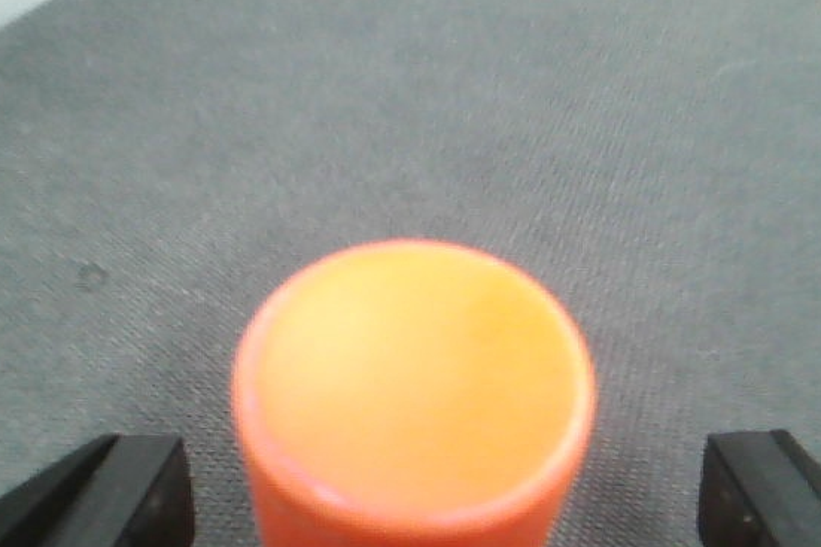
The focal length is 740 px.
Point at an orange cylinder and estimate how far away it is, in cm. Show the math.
Location: (413, 379)
Endpoints: (242, 449), (584, 449)
Span in pixels = 584 − 242 = 342 px
True span ≈ 3.4 cm
Distance = focal length × true span / span in pixels = 740 × 3.4 / 342 = 7.4 cm
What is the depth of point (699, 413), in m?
0.171
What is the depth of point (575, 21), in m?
0.283
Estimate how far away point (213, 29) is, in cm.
25.4
